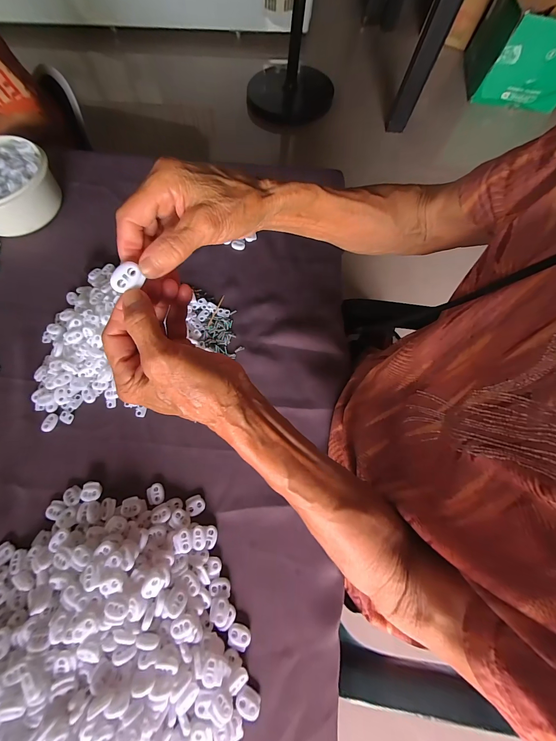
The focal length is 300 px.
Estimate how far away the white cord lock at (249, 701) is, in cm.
27.7
